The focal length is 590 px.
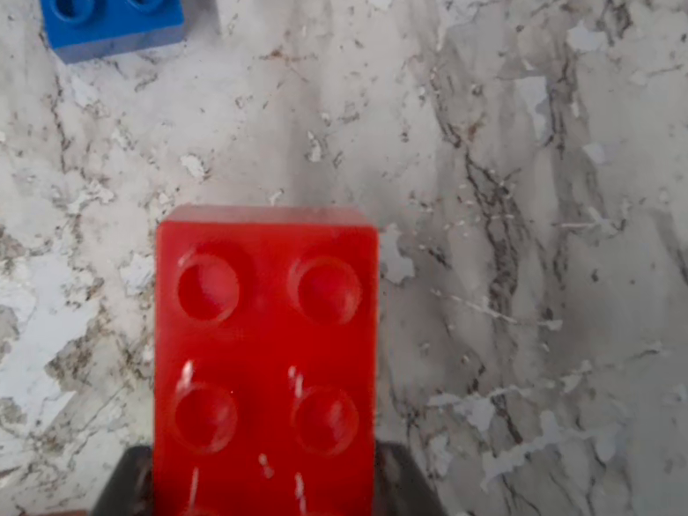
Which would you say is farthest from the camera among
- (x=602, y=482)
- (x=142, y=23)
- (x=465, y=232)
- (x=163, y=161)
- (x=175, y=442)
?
(x=602, y=482)

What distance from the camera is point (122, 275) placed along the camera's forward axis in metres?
0.147

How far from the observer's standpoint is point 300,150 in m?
0.157

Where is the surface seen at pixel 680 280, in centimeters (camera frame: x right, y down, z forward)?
(9.6, 0.3, 19.5)

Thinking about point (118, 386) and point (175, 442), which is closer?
point (175, 442)

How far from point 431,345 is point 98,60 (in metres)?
0.114

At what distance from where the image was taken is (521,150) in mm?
176

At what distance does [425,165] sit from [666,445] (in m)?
0.104

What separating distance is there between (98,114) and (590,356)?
0.494 ft

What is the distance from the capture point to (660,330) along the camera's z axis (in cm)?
19.5

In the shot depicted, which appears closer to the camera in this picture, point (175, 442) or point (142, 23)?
point (175, 442)

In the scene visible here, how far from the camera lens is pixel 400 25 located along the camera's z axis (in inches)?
6.36

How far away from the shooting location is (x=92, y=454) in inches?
5.90

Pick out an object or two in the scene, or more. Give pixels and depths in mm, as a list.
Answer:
- long red brick (265, 336): 81 mm

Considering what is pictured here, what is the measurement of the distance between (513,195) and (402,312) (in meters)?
0.044

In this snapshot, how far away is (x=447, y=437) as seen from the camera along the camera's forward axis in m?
0.178

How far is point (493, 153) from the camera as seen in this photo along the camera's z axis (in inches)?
6.83

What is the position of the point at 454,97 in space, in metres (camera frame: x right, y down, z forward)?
(0.030, -0.043, 0.168)
